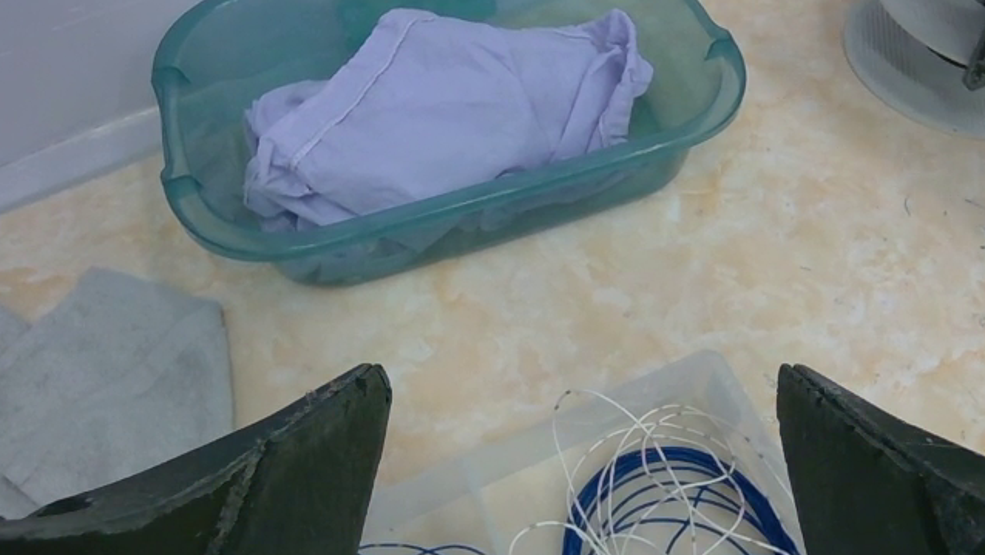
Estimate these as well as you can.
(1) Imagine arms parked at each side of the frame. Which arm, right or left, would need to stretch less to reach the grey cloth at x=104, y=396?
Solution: left
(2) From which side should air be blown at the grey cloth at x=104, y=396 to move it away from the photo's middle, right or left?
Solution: right
